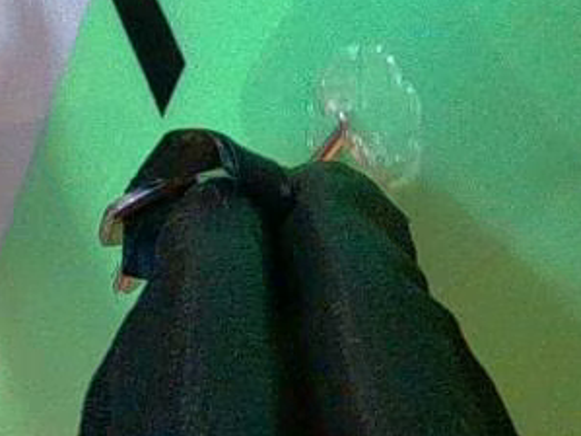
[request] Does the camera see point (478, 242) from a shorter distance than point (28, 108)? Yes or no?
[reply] Yes.
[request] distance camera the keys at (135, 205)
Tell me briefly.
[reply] The keys at (135, 205) is at a depth of 10.3 centimetres.
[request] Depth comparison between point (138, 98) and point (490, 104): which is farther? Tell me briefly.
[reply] Of point (138, 98) and point (490, 104), the one sitting further away is point (138, 98).
